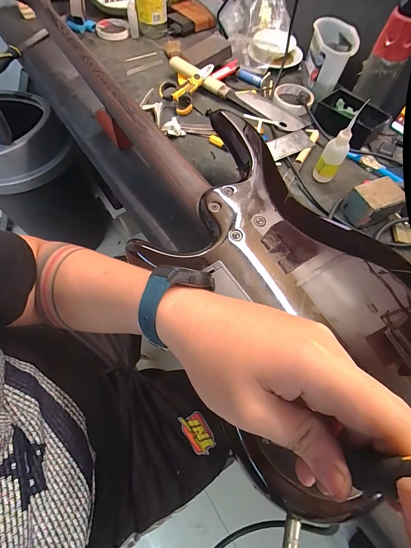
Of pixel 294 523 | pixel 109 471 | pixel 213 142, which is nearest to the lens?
pixel 294 523

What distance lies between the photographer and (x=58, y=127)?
765 mm

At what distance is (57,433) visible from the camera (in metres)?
0.285

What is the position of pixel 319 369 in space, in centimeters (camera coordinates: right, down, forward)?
(5.6, 4.7, 12.7)

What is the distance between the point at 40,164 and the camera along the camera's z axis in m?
0.776

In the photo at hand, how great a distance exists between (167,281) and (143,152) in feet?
0.969

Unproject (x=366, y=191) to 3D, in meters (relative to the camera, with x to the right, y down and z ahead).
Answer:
(0.254, -0.131, 0.411)

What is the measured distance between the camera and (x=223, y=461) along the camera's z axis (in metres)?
0.439

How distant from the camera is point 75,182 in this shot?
3.367 feet

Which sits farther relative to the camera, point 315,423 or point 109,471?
point 109,471

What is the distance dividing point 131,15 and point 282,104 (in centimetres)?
47.6

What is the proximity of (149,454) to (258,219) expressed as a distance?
38.3 cm

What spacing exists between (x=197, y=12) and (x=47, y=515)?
1083mm

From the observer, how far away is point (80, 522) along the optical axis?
0.825ft

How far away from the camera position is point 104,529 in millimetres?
345

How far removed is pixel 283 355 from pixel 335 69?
665 millimetres

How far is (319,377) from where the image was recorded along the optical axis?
0.127 meters

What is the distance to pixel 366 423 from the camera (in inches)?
4.83

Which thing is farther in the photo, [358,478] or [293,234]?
[293,234]

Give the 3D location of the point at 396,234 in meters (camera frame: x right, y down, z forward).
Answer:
(0.314, -0.066, 0.427)

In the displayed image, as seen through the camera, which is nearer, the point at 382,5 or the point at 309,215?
the point at 309,215

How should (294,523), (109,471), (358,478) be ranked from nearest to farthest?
1. (358,478)
2. (294,523)
3. (109,471)

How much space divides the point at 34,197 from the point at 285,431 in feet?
4.020
